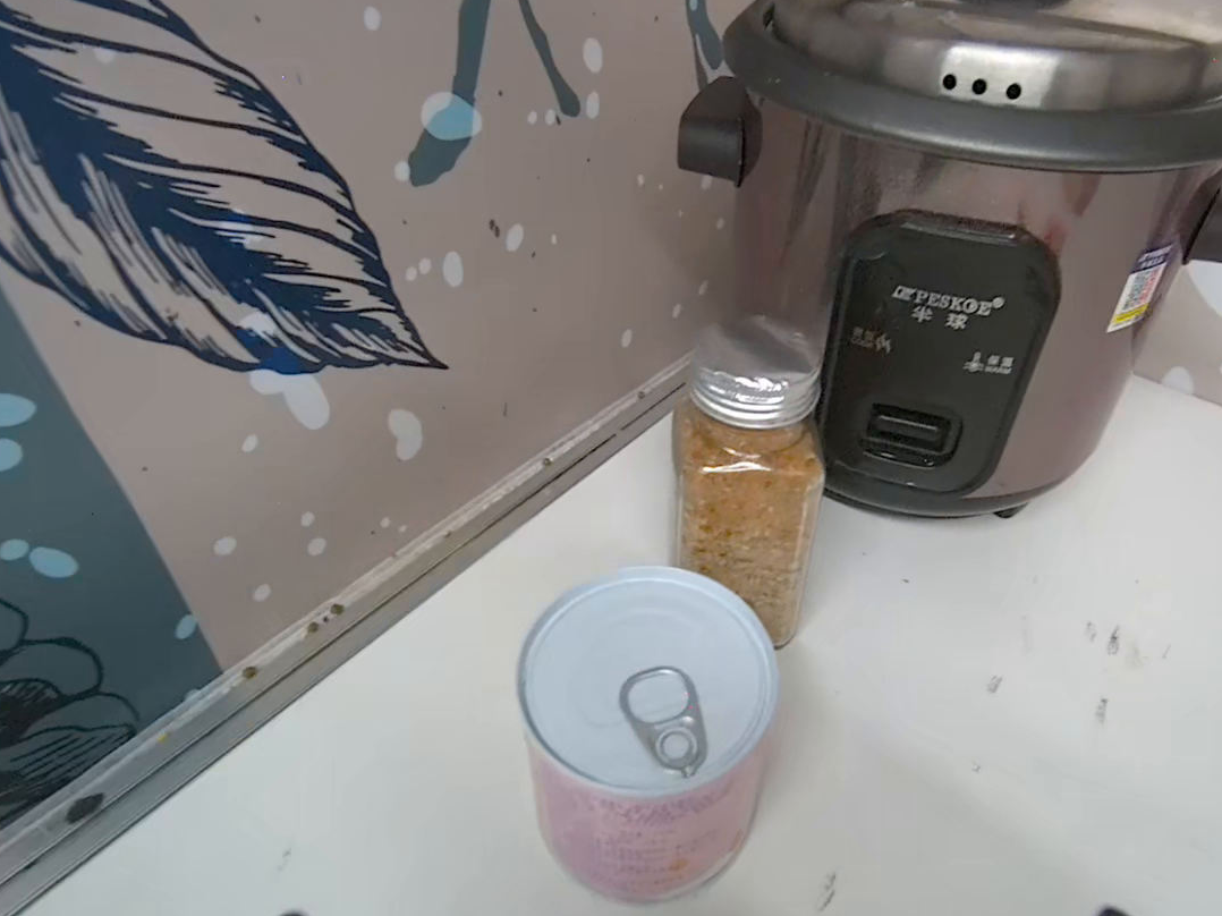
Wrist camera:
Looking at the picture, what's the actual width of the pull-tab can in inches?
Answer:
roughly 2.6 in
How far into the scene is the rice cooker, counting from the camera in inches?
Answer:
roughly 8.9 in
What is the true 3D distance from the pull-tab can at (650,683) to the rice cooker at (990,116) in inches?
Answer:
roughly 7.3 in
